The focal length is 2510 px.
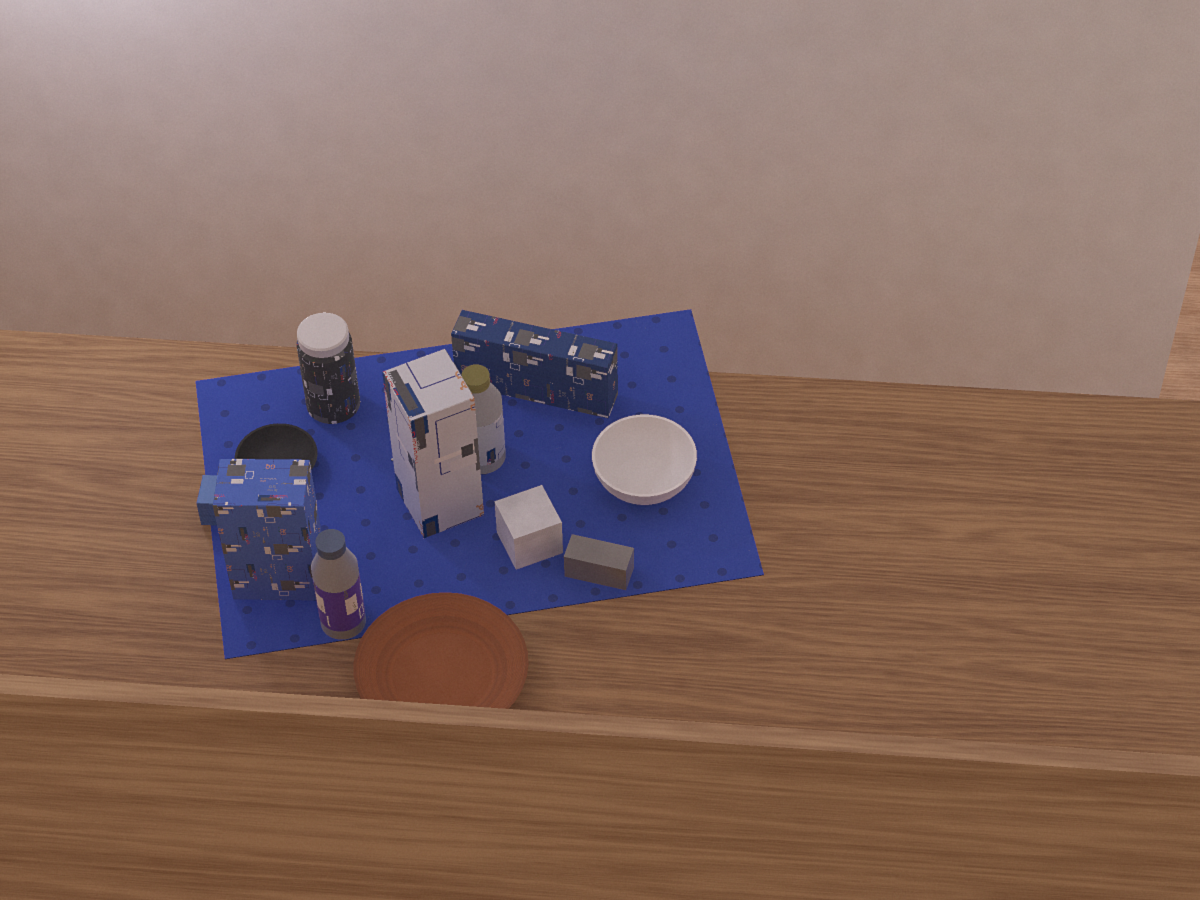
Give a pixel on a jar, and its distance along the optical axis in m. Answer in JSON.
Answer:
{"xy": [328, 368], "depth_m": 2.750}

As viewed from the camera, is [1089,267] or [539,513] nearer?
[539,513]

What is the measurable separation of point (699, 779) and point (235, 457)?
0.802 m

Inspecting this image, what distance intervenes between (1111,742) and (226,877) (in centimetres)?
89.8

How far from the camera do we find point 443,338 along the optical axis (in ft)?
11.069

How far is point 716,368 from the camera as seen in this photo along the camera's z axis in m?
3.372

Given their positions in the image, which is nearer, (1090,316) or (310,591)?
(310,591)

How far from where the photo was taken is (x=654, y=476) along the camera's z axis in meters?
2.773

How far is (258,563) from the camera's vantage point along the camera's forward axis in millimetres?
2629

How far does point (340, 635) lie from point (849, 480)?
23.09 inches

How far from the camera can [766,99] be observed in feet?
9.784

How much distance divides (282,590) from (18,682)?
49.3 centimetres

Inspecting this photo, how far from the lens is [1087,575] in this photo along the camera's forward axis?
2.688 m

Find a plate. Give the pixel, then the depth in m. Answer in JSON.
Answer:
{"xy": [442, 653], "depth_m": 2.630}

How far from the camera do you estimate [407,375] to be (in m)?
2.610

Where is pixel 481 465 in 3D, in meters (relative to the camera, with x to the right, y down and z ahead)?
(-0.131, 0.017, 2.771)

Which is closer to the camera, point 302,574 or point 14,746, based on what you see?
point 14,746

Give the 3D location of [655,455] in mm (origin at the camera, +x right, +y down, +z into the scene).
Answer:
(62, 6, 2789)

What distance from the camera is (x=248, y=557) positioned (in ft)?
8.598
